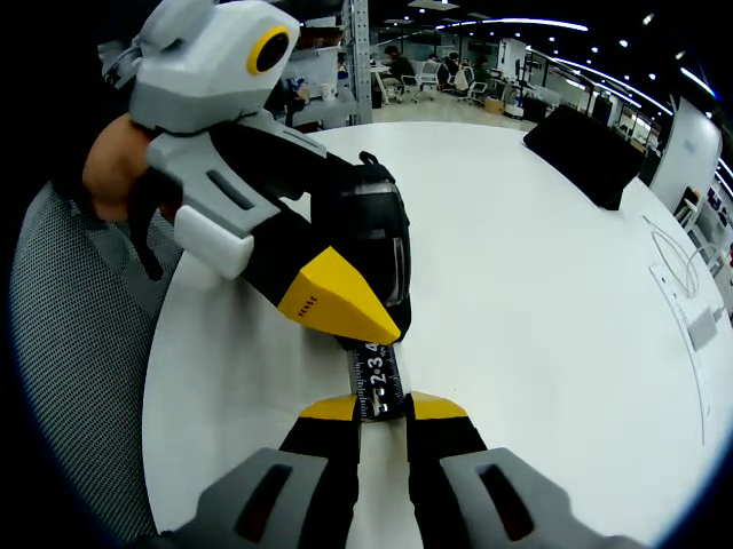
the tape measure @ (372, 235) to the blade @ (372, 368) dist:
6.7 cm
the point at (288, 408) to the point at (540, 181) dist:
39.2 cm
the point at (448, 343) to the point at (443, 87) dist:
551.5 cm
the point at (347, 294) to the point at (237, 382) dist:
10.5 cm
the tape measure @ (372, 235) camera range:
9.7 cm
